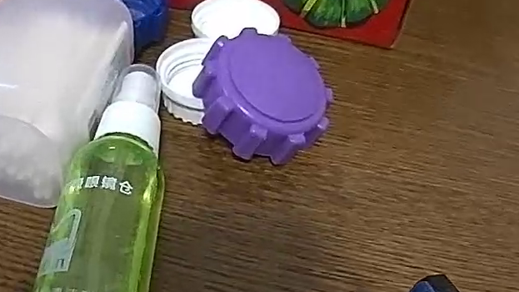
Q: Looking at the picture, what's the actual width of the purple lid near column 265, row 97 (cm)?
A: 5.0 centimeters
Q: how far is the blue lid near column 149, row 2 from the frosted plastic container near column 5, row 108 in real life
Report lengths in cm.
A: 10.6 centimeters
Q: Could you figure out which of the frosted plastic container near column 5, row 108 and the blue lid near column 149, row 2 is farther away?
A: the blue lid
